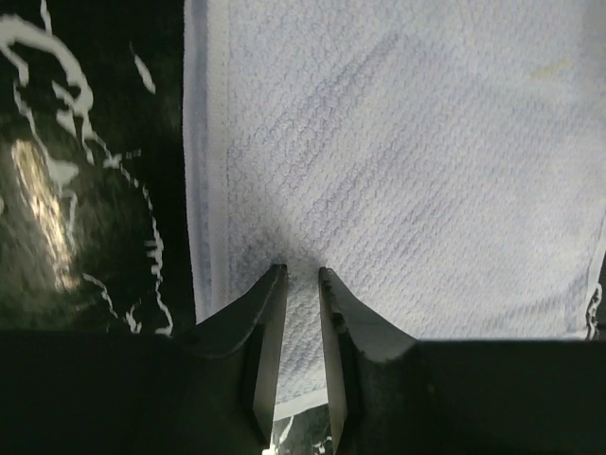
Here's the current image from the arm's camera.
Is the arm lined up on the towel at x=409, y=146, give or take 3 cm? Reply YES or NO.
NO
